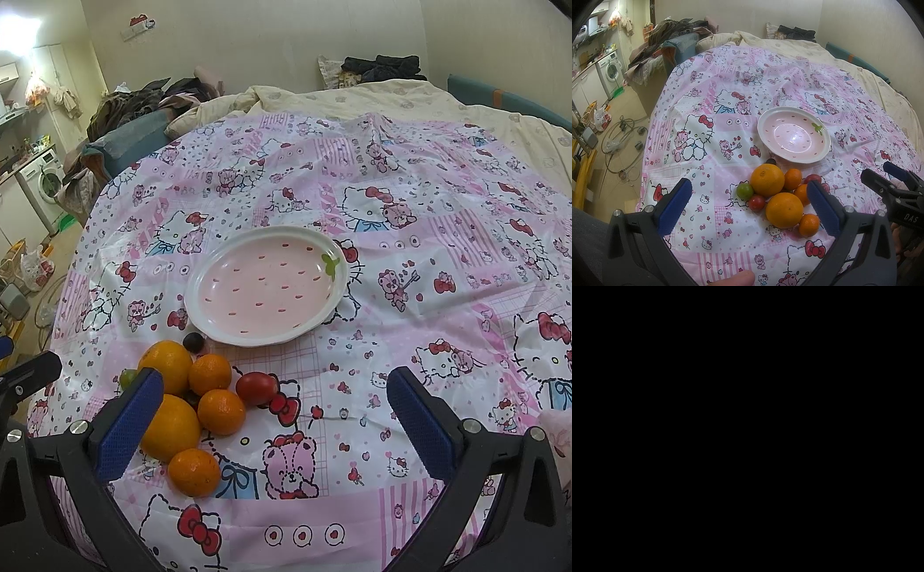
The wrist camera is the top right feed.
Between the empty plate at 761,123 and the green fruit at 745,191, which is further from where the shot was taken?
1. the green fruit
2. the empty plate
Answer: 2
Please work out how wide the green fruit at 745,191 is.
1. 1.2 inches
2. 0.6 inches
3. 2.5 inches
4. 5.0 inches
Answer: 1
